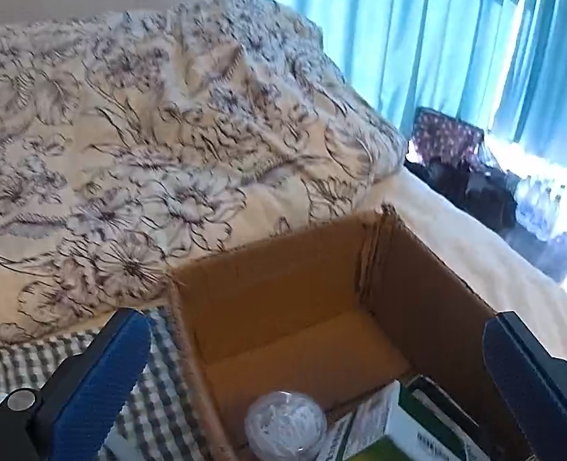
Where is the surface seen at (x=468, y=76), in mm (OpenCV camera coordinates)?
(942, -780, 1866)

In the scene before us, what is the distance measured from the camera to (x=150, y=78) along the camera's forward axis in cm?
61.2

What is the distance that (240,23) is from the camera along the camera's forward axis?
677 mm

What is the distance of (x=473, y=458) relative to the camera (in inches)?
11.06

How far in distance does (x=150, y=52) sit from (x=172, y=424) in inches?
22.23

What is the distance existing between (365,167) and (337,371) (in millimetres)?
290

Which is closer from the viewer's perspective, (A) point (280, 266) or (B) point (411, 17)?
(A) point (280, 266)

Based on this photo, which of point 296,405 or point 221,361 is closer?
point 296,405

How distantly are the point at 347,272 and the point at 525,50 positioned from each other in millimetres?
2102

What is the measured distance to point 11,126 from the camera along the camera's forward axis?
558 millimetres

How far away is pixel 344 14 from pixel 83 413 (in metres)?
1.571

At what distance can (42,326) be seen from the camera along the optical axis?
435mm

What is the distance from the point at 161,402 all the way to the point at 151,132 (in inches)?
15.48

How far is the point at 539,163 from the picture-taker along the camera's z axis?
1.970m

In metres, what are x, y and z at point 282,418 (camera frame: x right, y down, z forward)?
(-0.003, 0.148, 0.305)

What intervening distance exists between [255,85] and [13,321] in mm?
480

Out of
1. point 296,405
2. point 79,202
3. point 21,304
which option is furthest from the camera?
point 79,202

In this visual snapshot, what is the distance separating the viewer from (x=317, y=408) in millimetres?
309

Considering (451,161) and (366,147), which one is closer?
(366,147)

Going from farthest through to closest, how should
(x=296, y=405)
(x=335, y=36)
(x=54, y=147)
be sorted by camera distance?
1. (x=335, y=36)
2. (x=54, y=147)
3. (x=296, y=405)

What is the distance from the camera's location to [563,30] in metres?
1.585

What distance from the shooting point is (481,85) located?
193.1 cm

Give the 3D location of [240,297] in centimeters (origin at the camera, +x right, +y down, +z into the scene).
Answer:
(-4.1, 6.4, 39.0)
